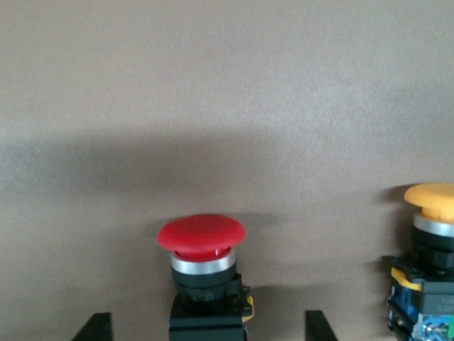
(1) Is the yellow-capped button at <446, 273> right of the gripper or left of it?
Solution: right
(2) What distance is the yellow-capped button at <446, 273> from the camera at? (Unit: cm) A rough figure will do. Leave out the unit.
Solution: 15
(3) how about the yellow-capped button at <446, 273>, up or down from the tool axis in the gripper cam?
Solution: up
